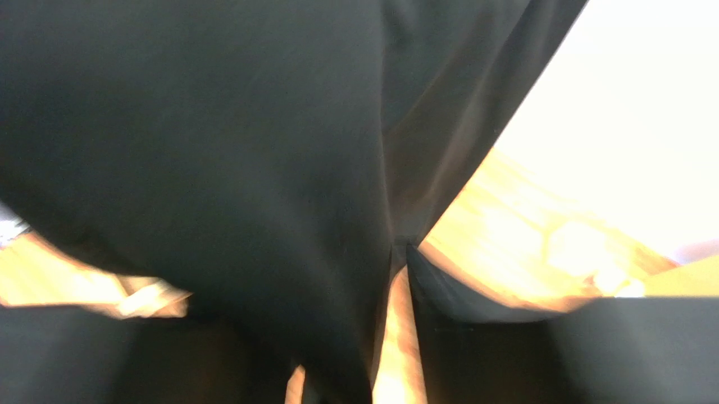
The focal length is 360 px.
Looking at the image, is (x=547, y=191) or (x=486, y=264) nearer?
(x=486, y=264)

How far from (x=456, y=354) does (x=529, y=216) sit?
66.6cm

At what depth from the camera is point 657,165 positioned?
1.937ft

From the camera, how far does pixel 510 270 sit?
0.605 m

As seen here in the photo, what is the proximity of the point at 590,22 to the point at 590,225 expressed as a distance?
0.365 metres

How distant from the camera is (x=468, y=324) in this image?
0.212ft

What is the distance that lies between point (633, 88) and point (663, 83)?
0.109ft

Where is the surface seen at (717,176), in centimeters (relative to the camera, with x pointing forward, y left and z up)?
(55.5, -56.0, 3.8)

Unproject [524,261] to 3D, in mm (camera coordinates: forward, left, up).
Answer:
(619, -292, -105)

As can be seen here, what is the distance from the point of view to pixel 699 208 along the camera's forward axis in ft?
1.967

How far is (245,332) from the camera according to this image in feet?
0.247

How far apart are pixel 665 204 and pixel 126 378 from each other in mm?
817

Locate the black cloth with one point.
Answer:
(253, 151)

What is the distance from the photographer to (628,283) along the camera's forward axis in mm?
542

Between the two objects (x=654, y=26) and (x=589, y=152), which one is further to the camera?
(x=589, y=152)

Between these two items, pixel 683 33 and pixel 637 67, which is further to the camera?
pixel 637 67

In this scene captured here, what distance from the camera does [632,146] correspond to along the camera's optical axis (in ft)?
1.944

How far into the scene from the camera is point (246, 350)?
0.249 ft
